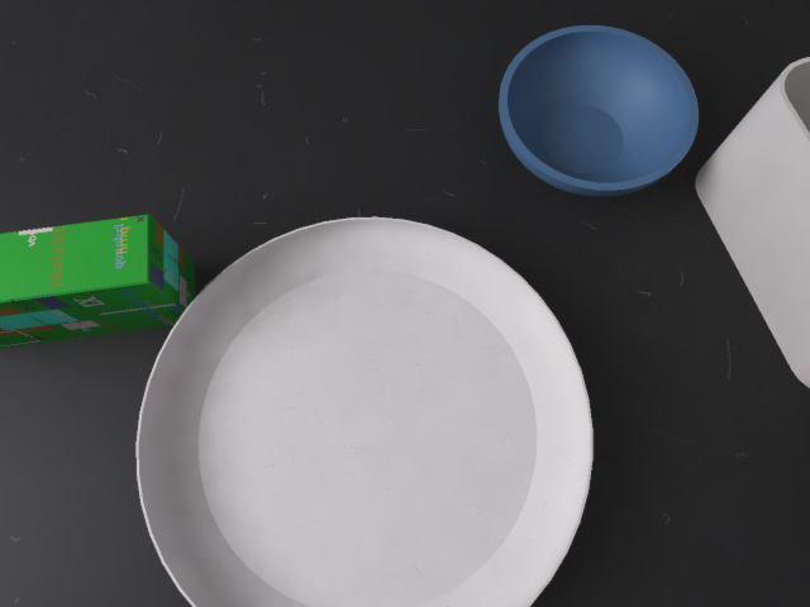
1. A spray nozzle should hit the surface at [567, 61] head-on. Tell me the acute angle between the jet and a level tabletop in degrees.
37 deg
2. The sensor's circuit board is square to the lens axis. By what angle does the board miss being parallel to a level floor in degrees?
19 deg
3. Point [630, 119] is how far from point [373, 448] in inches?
9.4in
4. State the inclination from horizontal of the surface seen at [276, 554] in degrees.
0 deg
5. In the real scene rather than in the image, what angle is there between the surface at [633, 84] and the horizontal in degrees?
47 deg
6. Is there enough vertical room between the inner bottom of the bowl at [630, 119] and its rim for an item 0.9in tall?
Yes
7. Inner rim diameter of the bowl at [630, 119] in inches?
3.8in
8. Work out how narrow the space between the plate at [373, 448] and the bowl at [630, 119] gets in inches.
2.0in
